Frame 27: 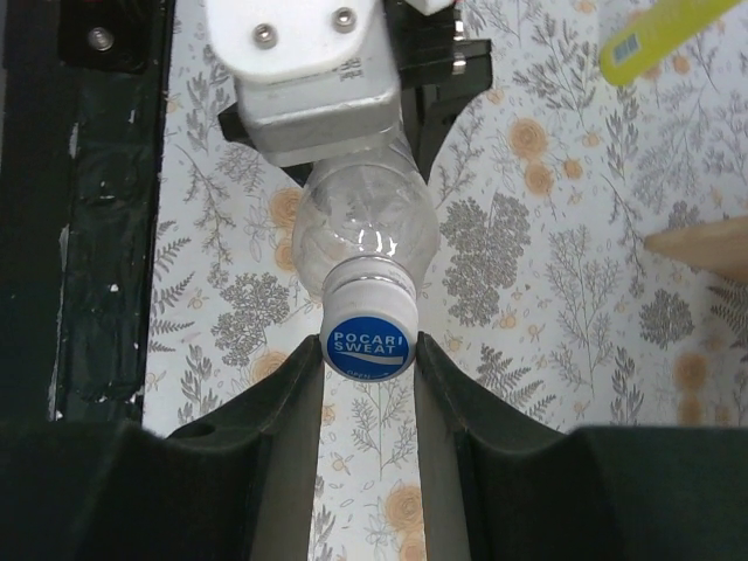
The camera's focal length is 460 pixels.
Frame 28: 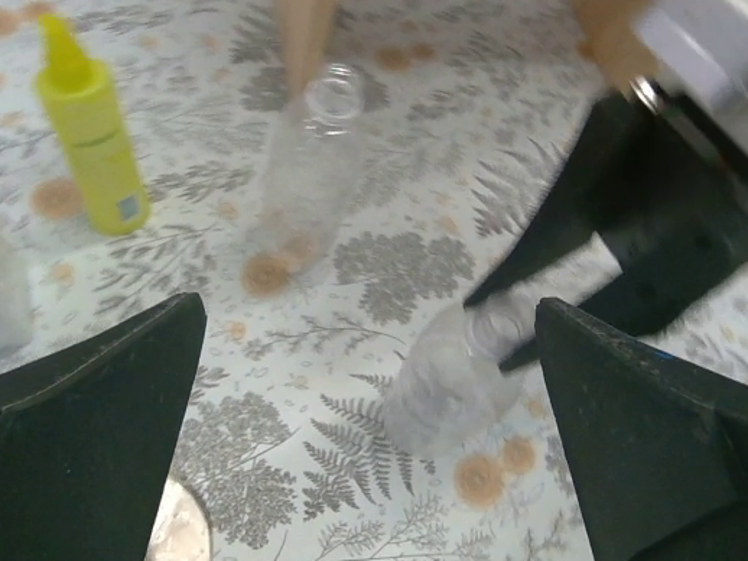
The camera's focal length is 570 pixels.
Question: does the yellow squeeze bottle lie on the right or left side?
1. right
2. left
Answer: 2

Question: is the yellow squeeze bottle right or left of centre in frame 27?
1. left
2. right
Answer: 2

